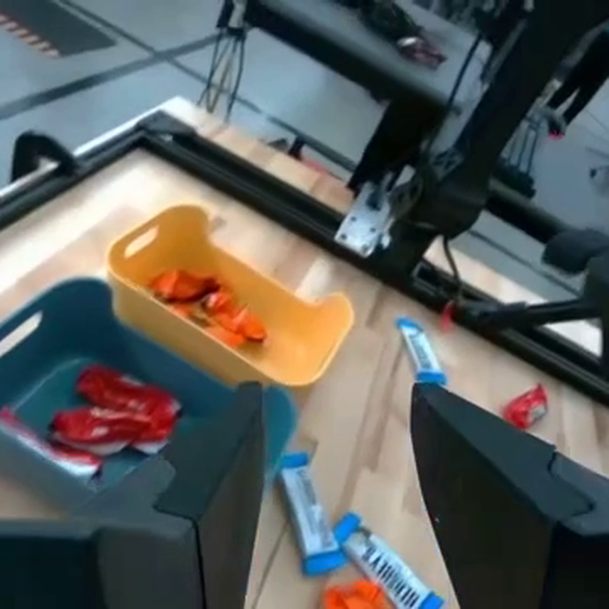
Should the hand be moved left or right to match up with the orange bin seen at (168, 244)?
left
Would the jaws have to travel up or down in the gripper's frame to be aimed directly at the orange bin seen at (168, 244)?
down
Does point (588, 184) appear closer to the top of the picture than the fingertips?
yes
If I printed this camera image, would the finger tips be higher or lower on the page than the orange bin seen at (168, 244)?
lower
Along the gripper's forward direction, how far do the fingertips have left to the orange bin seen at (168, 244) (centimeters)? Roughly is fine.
42
